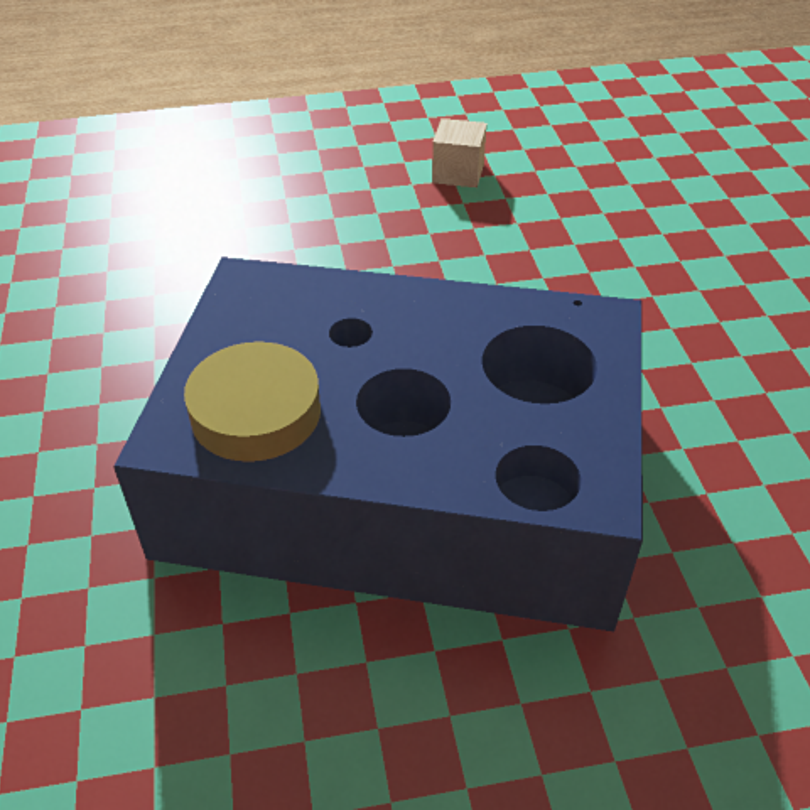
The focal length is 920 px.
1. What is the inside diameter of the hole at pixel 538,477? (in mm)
33
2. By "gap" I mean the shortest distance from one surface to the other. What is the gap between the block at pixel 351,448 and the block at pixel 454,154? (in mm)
180
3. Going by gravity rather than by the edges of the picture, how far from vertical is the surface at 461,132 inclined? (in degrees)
90
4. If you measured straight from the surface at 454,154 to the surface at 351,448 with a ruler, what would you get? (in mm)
296
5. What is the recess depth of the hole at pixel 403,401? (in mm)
33
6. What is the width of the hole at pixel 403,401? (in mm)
40
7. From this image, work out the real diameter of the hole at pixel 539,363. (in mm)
49
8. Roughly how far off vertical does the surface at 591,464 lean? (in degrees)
90
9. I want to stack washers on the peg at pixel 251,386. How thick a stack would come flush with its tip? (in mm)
15
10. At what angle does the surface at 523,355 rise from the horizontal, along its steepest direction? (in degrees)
90
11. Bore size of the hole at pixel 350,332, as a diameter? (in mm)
20
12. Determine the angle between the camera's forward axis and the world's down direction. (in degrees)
44
